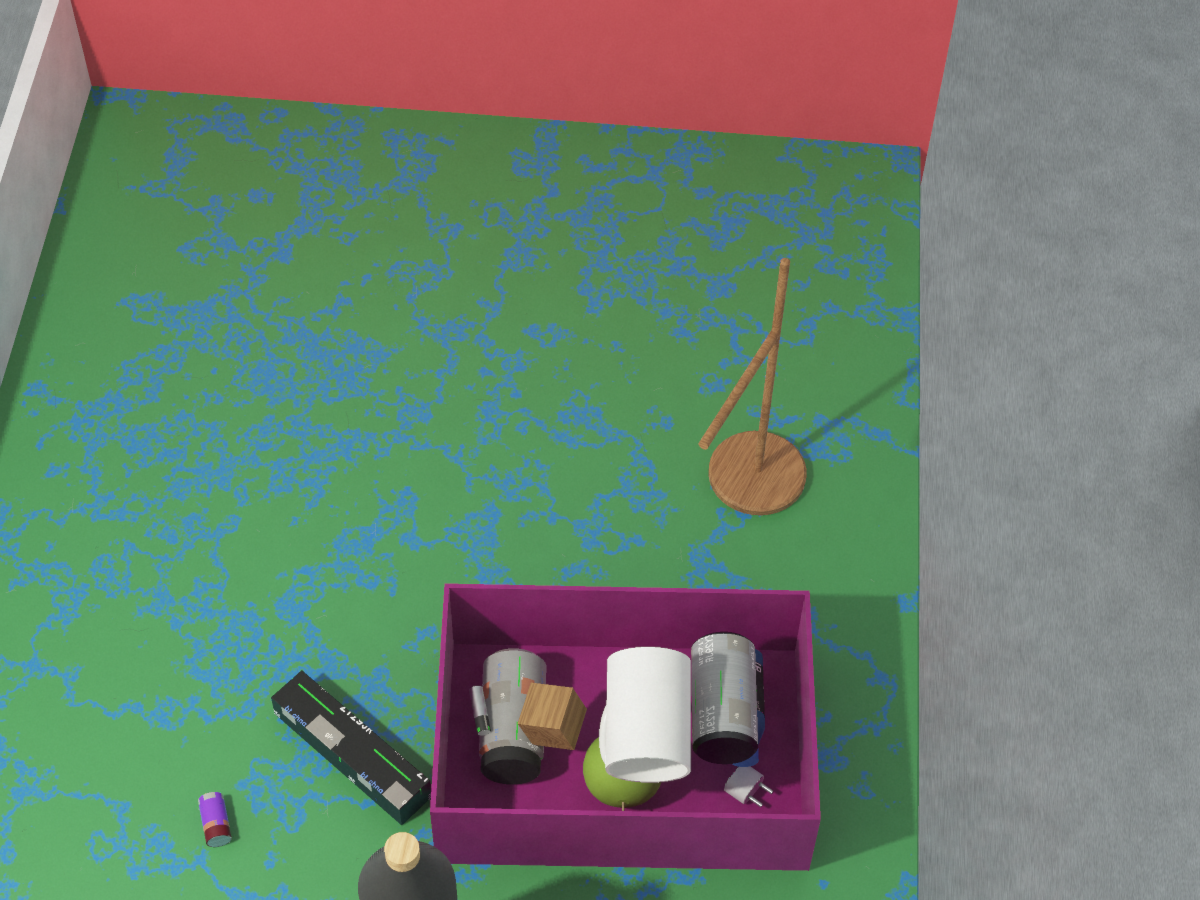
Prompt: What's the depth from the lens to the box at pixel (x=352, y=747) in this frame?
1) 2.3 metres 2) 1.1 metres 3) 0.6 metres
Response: 1) 2.3 metres

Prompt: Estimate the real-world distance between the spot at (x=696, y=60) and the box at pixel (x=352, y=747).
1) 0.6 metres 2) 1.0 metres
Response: 2) 1.0 metres

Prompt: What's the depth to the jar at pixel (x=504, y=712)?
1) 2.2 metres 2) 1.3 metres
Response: 1) 2.2 metres

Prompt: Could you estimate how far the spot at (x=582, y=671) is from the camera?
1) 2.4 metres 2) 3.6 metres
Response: 1) 2.4 metres

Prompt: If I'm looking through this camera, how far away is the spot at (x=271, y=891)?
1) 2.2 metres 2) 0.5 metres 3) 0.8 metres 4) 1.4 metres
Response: 1) 2.2 metres

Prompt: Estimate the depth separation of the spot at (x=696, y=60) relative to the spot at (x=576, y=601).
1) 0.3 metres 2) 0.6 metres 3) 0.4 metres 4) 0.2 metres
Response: 3) 0.4 metres

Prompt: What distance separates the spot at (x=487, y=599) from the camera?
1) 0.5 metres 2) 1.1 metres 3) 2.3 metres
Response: 3) 2.3 metres

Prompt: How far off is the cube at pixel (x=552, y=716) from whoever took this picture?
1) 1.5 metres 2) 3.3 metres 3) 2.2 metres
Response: 3) 2.2 metres

